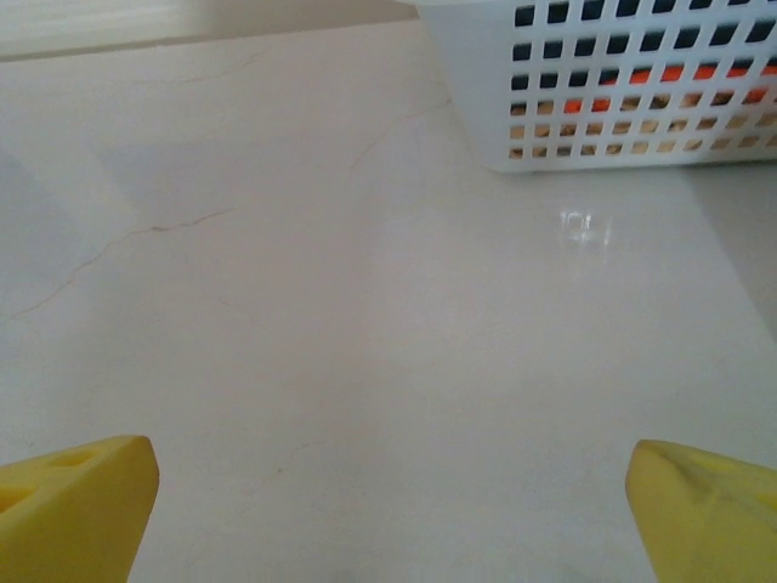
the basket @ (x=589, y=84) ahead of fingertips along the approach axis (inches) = 4.7
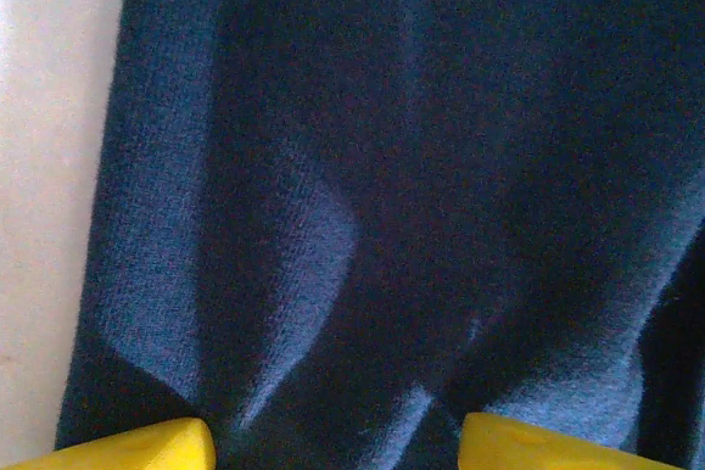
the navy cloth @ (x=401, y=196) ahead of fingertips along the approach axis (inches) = 0.2
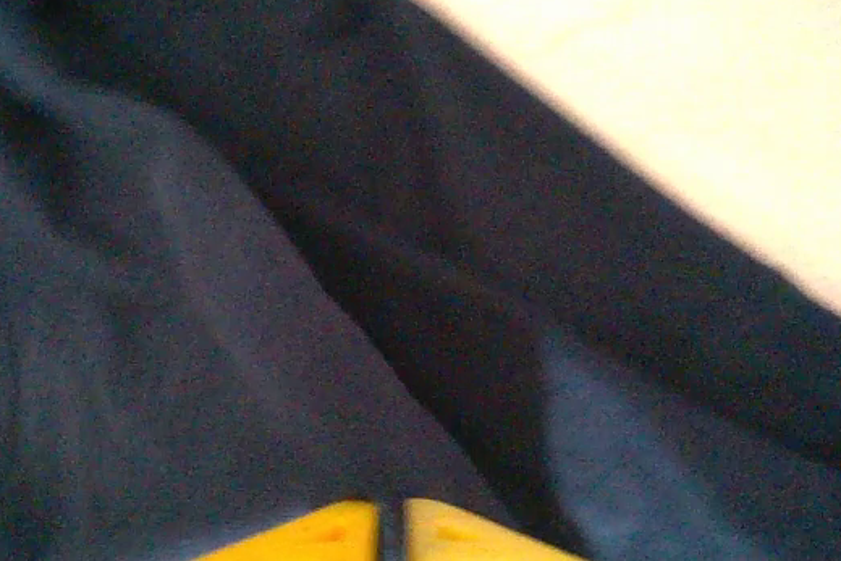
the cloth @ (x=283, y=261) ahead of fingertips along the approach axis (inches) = 3.7
